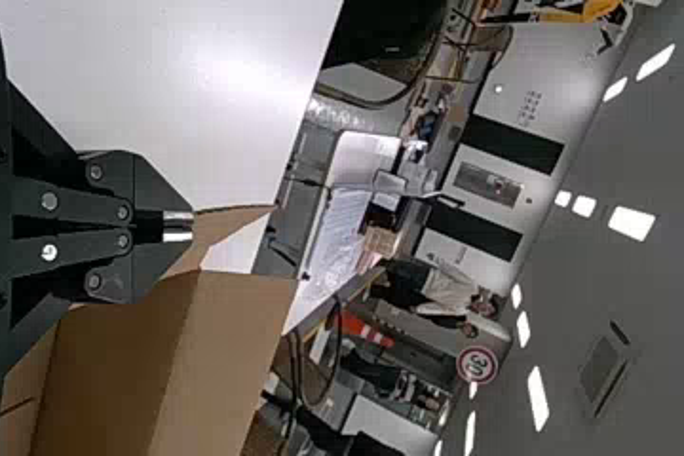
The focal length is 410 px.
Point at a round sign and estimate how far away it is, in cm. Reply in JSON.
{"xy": [479, 365], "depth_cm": 467.3}
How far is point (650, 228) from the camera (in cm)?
407.2
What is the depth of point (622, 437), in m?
3.03
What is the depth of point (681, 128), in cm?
442.3
